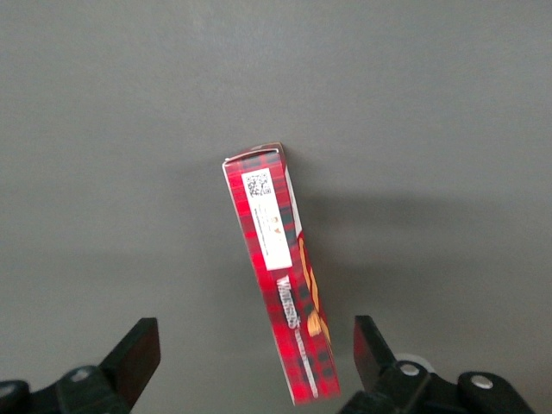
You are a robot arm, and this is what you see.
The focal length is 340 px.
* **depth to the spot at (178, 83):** 311 millimeters
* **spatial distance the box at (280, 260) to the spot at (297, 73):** 175 millimeters
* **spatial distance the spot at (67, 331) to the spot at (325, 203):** 335 millimeters
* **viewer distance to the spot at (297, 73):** 305 millimeters
